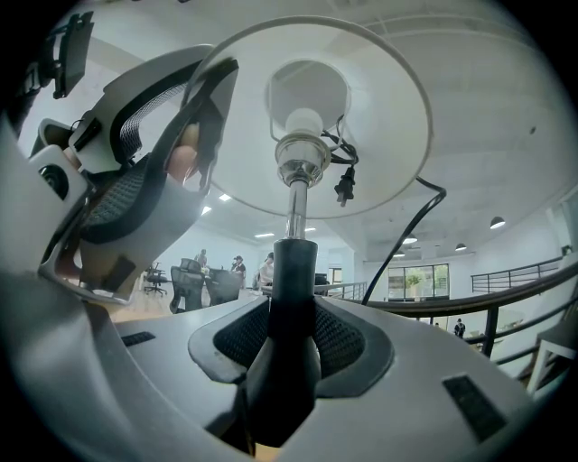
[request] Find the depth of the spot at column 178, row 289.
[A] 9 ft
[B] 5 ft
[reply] B
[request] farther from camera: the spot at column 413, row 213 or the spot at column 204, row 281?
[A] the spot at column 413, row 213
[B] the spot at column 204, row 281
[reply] A
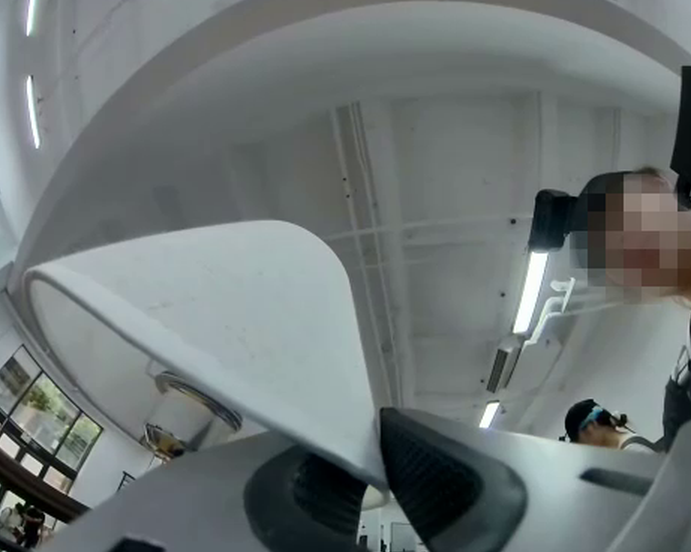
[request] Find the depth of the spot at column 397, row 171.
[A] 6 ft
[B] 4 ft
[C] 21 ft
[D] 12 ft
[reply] A
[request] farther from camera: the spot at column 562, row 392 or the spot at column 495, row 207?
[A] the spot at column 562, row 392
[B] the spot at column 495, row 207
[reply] A
